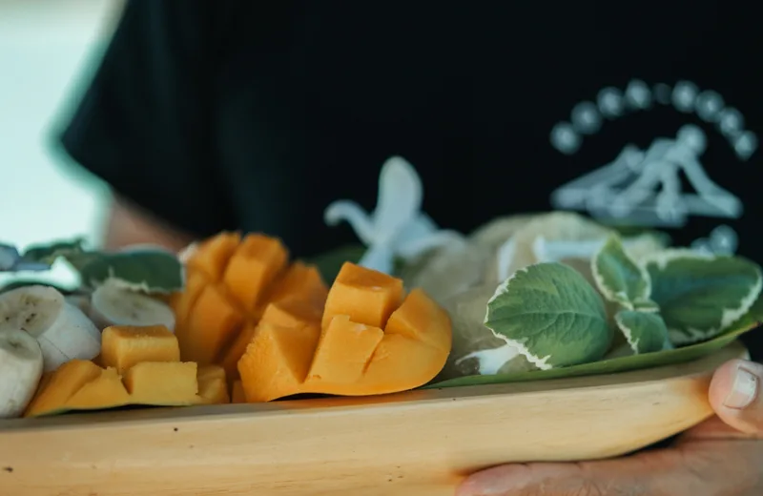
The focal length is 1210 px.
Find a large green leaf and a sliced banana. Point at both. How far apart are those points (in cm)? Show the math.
Large green leaf: at (550, 316), depth: about 52.2 cm
Sliced banana: at (128, 308), depth: about 53.6 cm
Difference in the image plane: about 18.6 cm
Depth difference = 53.6 - 52.2 = 1.4 cm
Straight-line distance = sqrt(difference in the image plane^2 + depth difference^2) = sqrt(18.6^2 + 1.4^2) = 18.7 cm
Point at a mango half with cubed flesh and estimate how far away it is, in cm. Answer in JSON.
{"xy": [347, 342], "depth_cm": 49.5}
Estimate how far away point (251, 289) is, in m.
0.57
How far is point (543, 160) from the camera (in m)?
0.80
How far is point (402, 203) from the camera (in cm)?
64.9
